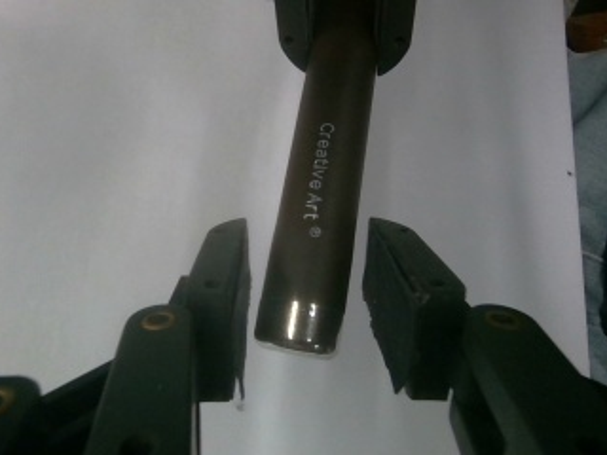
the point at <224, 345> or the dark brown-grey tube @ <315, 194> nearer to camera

the point at <224, 345>

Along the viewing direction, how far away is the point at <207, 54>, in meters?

0.190 meters

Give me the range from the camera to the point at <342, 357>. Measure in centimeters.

15.4 centimeters

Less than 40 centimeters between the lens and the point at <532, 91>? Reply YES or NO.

YES

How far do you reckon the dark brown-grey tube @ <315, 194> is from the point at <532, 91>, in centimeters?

14.1 centimeters

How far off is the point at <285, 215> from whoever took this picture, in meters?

0.096 meters

